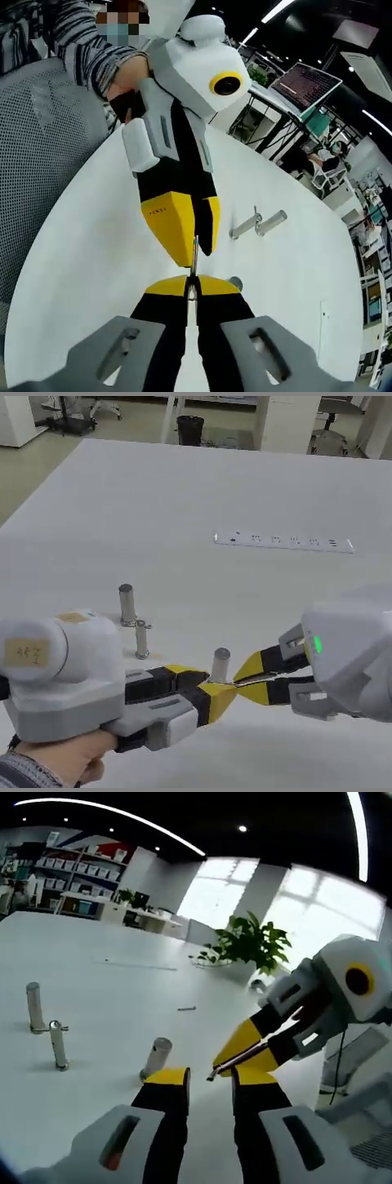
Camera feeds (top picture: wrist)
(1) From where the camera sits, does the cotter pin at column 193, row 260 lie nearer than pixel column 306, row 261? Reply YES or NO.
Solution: YES
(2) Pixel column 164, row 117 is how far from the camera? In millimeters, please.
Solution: I'd estimate 110 mm.
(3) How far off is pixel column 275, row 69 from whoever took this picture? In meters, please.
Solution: Depth: 3.300 m.
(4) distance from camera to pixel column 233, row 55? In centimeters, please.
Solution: Approximately 9.5 cm.
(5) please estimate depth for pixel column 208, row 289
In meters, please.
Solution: That's 0.092 m.
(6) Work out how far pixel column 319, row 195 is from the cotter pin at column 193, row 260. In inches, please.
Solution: roughly 147.3 in
